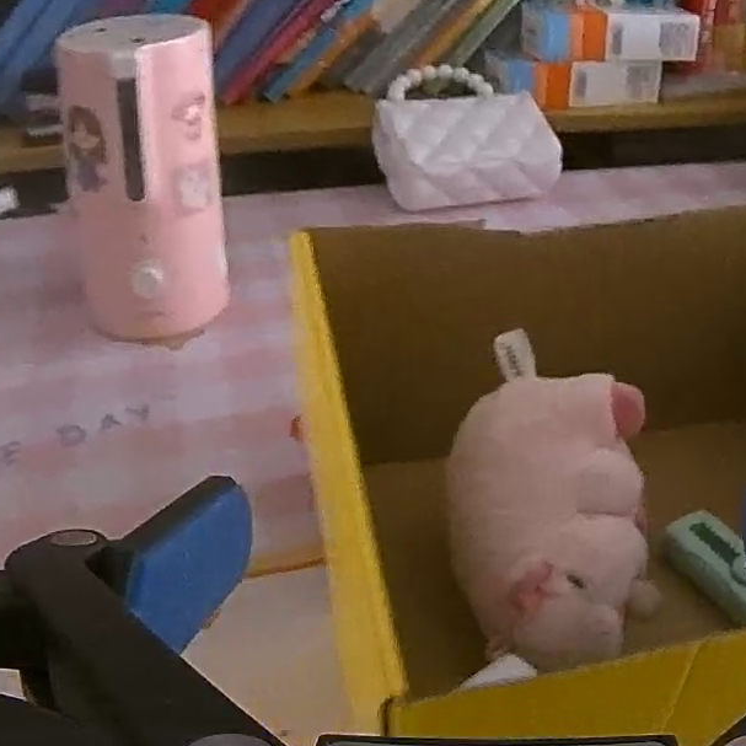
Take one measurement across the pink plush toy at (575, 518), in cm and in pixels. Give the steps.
True span ~ 6.7 cm
Edges: (450, 528), (643, 514)
Span in pixels = sqrt((643 - 450)**2 + (528 - 514)**2) = 194 px
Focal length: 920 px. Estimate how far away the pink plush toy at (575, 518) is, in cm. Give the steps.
Depth = focal length * true span / span in pixels = 920 * 6.7 / 194 = 31.8 cm
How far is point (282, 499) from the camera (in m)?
0.372
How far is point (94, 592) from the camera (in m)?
0.082
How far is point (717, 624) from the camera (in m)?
0.319
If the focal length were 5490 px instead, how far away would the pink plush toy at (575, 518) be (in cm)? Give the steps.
Depth = focal length * true span / span in pixels = 5490 * 6.7 / 194 = 189.6 cm
